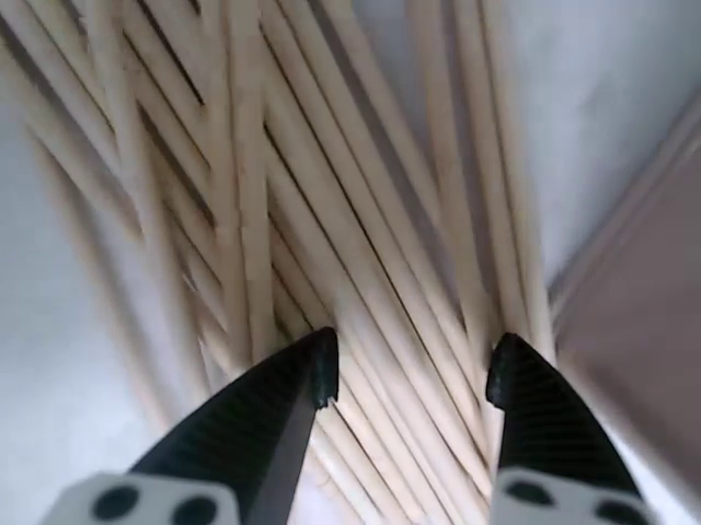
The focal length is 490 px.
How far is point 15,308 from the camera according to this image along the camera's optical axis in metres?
0.119

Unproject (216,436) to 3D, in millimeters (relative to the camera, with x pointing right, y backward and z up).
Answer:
(-26, -90, -32)

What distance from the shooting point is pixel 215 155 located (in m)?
0.110

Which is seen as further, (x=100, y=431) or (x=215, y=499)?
(x=100, y=431)

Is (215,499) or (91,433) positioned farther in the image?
(91,433)

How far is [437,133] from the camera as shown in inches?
4.68

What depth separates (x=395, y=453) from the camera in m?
0.139

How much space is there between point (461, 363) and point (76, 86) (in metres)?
0.111

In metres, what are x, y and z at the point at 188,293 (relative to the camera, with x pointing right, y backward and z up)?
(-0.041, -0.119, -0.007)

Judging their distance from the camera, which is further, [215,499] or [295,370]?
[295,370]

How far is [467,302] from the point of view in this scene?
12.8 centimetres

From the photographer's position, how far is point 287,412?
98mm

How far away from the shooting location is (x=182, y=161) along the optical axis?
111 mm

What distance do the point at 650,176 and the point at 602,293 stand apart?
32mm

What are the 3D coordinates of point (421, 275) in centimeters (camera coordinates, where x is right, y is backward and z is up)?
(1.5, -12.5, -0.3)

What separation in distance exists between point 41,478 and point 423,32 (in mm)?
151

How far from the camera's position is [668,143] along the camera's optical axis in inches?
4.88

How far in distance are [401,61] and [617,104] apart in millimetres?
53

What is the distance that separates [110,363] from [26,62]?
0.235 ft

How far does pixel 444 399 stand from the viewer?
13.5cm

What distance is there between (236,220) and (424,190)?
4.5cm
